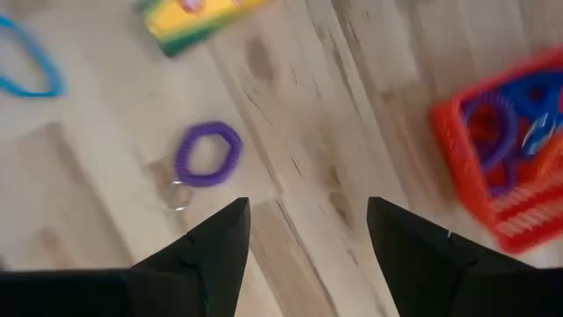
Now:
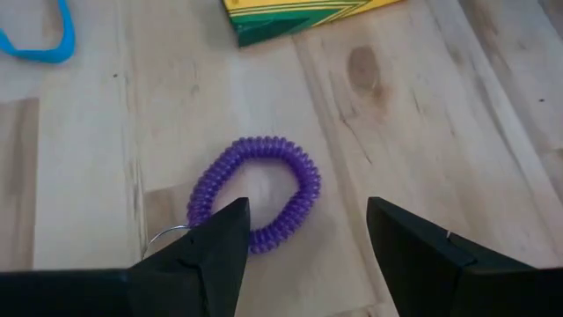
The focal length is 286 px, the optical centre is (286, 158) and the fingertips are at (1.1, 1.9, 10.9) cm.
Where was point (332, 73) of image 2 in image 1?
[237, 65]
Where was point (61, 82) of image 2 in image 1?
[64, 107]
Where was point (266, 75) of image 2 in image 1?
[193, 76]
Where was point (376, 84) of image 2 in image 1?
[267, 68]
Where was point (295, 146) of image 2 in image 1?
[225, 125]
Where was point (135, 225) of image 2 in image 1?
[149, 182]
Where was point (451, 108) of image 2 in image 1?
[317, 75]
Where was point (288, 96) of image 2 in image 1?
[212, 89]
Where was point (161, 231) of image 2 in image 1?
[163, 183]
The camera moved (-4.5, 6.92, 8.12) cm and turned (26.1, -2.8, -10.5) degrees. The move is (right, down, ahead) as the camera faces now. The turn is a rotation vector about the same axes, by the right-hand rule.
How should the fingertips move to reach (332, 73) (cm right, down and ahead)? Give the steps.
Match in image 1: (237, 65)
Lens distortion: small
Corrected for the turn = (237, 65) rotated by (-26.1, 2.8, 10.5) degrees = (258, 192)
Disparity in y = 192 - 73 = 119 px
Pixels from centre = 192 - 158 = 34 px
Depth = (focal length * move down - pixels from centre * move ahead) / disparity = (286 * 6.92 - 34 * 8.12) / 119 = (1979.12 - 276.08) / 119 = 1703.04 / 119 = 14.3 cm
Right of the camera = (x - centre x) * depth / focal length = (332 - 286) * 14.3 / 286 = 2.3 cm
Down from the camera = (y - centre y) * depth / focal length = (73 - 158) * 14.3 / 286 = -4.2 cm
Offset = (right, down, depth) - fingertips = (2.3, -4.2, 14.3) - (1.1, 1.9, 10.9) = (1.2, -6.1, 3.4) cm
If I closed now, would that point be between the fingertips? no
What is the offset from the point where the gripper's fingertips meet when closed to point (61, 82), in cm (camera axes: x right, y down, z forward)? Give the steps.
Match in image 1: (64, 107)
Lens distortion: small
Corrected for the turn = (64, 107) rotated by (-26.1, 2.8, 10.5) degrees = (88, 201)
Disparity in y = 201 - 82 = 119 px
Pixels from centre = 201 - 158 = 43 px
Depth = (focal length * move down - pixels from centre * move ahead) / disparity = (286 * 6.92 - 43 * 8.12) / 119 = (1979.12 - 349.16) / 119 = 1629.96 / 119 = 13.7 cm
Right of the camera: about -11.0 cm
Down from the camera: about -3.7 cm
Offset = (right, down, depth) - fingertips = (-11.0, -3.7, 13.7) - (1.1, 1.9, 10.9) = (-12.1, -5.6, 2.8) cm
If I closed now, would that point be between the fingertips? no
